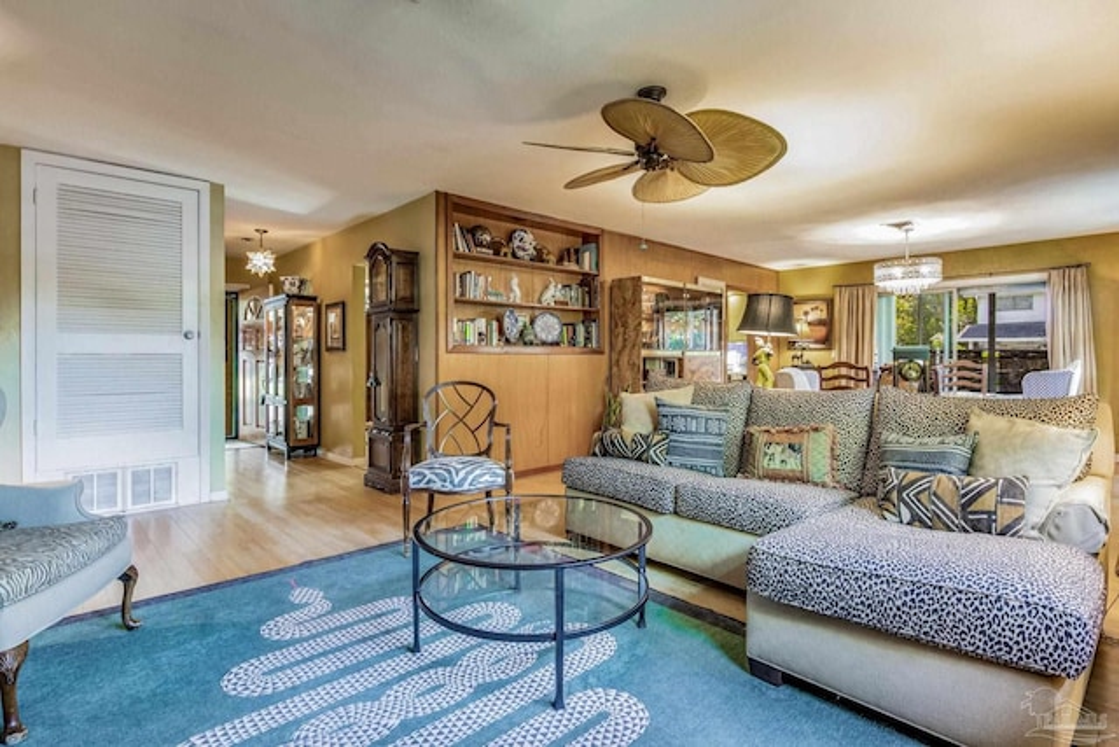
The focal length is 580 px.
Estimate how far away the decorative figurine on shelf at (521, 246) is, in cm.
519.9
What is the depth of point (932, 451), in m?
2.303
